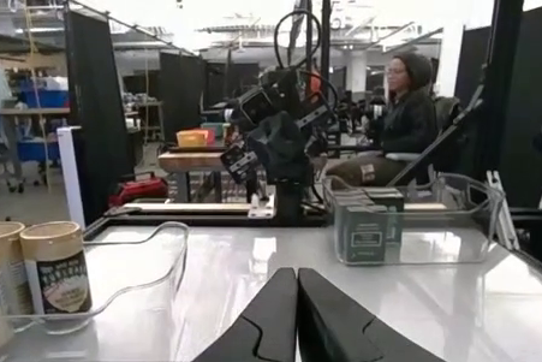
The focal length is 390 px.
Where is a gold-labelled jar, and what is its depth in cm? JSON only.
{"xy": [51, 239], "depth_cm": 39.4}
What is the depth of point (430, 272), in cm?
56.6
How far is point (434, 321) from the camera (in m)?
0.442
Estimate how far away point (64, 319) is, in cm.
41.8
